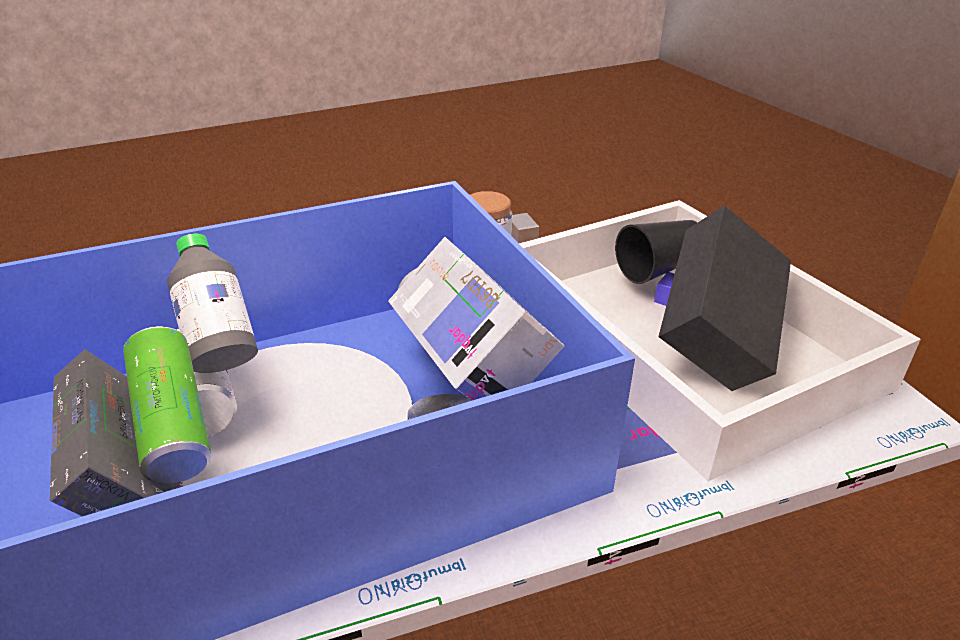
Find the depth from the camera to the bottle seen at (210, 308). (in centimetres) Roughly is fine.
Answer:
Maybe 70 centimeters.
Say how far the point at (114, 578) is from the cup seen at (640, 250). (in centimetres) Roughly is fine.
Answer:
It comes to 76 centimeters.
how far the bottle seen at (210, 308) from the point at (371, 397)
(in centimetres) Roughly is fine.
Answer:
Roughly 21 centimeters.
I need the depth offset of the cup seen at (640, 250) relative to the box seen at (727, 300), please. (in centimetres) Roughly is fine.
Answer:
Roughly 22 centimeters.
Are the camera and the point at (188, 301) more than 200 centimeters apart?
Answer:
Nope
